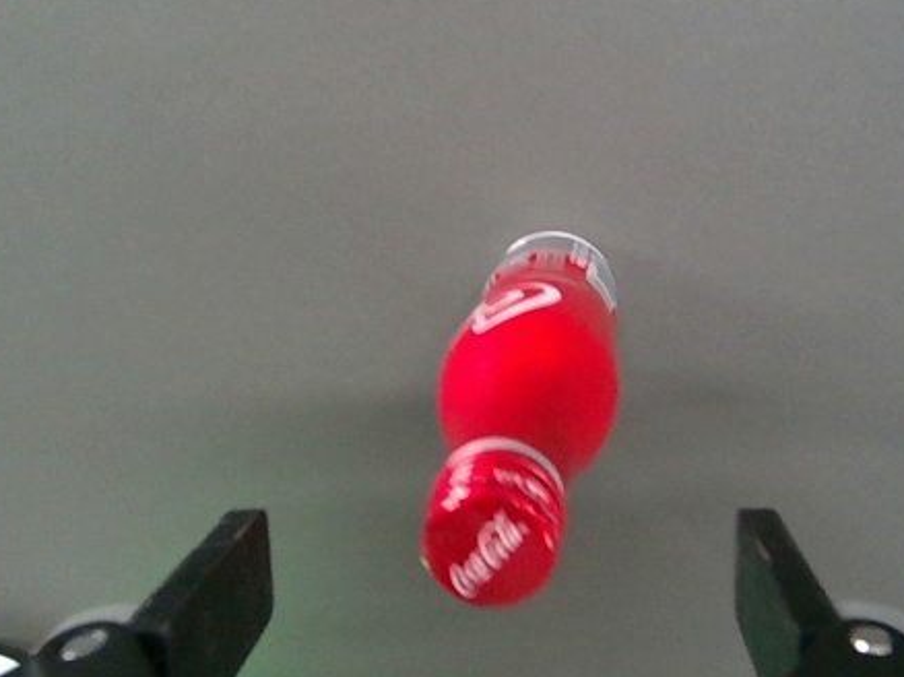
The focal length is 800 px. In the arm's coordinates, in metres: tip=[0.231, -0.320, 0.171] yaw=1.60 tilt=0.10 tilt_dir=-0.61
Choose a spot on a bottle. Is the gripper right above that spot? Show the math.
Bottle: pixel (527, 384)
Spot straight below the gripper: (500, 497)
Error right in the image: about 0.001 m
Error up in the image: about 0.005 m
Image right, in the arm's axes = (cos(yaw), sin(yaw)) = (cos(1.60), sin(1.60)) = (-0.029, 1.000)
Image up, in the arm's axes = (-sin(yaw), cos(yaw)) = (-1.000, -0.029)
Move = error right * image right + error up * image up = 0.001 * (-0.029, 1.000) + 0.005 * (-1.000, -0.029) = (-0.005, 0.001) m
Goal = tip + move = (0.231, -0.320) + (-0.005, 0.001) = (0.226, -0.319) m
Distance to move = sqrt((-0.005)^2 + 0.001^2) = 0.005 m
Lined up (within 0.02 m)? 0.005 < 0.02, so yes
